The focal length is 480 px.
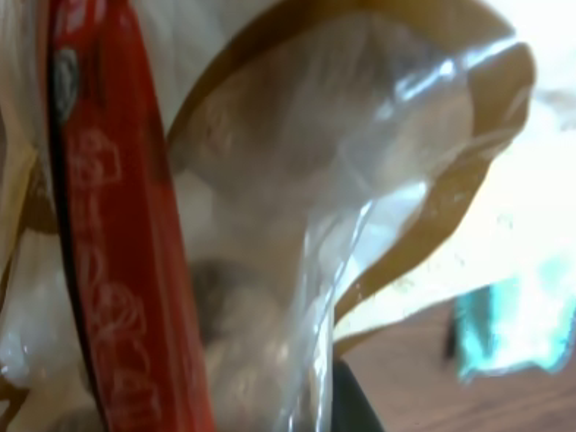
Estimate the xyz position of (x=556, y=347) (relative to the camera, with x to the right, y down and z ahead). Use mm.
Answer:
(162, 81, 307)

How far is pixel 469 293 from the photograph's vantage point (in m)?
0.295

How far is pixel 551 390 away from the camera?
341 millimetres

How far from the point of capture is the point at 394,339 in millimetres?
292

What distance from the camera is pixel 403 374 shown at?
0.982 feet

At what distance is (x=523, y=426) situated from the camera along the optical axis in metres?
0.340

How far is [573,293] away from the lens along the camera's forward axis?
29.7cm

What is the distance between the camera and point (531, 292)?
0.285 m

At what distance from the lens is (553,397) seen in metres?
0.342

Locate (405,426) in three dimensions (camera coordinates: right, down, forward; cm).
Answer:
(7.3, 13.3, 30.8)

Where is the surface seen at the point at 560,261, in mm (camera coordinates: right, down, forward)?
(156, 26, 293)

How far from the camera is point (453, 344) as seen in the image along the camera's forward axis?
0.307 meters
